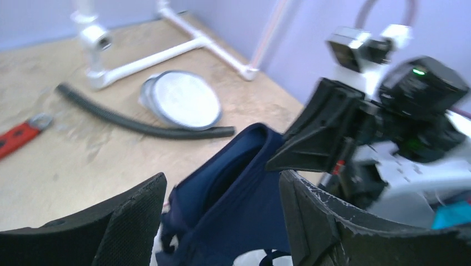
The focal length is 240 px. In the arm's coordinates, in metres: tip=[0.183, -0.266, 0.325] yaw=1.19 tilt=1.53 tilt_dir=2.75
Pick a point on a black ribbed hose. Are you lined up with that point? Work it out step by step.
Black ribbed hose: pixel (216, 132)
Where the gripper would land if it went straight down: (191, 235)
Offset right in the picture: about 0.052 m
Offset up in the picture: about 0.285 m
Picture right, in the arm's axes = (cos(yaw), sin(yaw)) = (cos(1.19), sin(1.19)) = (0.372, 0.928)
Picture up, in the arm's axes = (-sin(yaw), cos(yaw)) = (-0.928, 0.372)
Move = offset right * picture right + offset up * picture up = 0.052 * (0.372, 0.928) + 0.285 * (-0.928, 0.372) = (-0.245, 0.154) m
Target = tip + move = (0.183, -0.266) + (-0.245, 0.154) = (-0.062, -0.112) m
Length of the move = sqrt((-0.245)^2 + 0.154^2) = 0.289 m
Lined up (within 0.02 m)? 0.289 >= 0.02, so no
